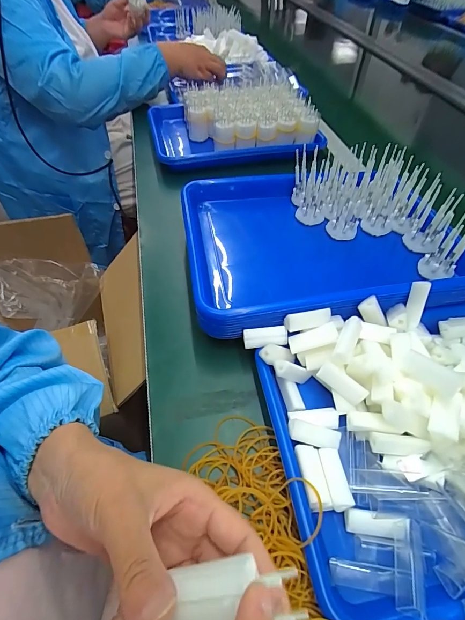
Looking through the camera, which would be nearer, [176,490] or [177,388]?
[176,490]

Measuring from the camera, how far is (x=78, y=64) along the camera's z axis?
27.26 inches

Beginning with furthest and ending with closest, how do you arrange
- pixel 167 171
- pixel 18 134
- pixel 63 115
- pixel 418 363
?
pixel 18 134
pixel 63 115
pixel 167 171
pixel 418 363

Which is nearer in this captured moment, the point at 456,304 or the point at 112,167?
the point at 456,304

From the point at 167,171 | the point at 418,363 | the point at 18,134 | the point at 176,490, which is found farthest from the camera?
the point at 18,134

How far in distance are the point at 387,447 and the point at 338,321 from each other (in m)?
0.127

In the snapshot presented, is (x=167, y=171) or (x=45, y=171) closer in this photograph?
(x=167, y=171)

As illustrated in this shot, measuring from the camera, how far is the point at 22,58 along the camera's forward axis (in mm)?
678

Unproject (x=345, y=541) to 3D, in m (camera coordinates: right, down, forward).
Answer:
(0.089, 0.184, 0.251)

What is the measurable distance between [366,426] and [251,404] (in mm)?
110

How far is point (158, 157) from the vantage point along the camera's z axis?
597 mm

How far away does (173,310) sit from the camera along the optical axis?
400 mm

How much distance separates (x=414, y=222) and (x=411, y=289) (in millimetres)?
136

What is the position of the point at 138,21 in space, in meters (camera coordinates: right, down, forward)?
(-0.277, -0.852, 0.985)

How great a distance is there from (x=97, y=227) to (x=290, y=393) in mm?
970

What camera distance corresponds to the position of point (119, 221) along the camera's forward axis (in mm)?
1052

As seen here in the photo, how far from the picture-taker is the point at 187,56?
792mm

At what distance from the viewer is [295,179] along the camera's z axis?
0.478m

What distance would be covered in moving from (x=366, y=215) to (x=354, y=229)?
0.102 feet

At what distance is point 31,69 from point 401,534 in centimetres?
95.8

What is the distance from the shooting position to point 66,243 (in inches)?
25.46

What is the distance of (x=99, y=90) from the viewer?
717mm

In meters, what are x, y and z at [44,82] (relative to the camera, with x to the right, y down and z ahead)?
(-0.390, -0.469, 0.687)
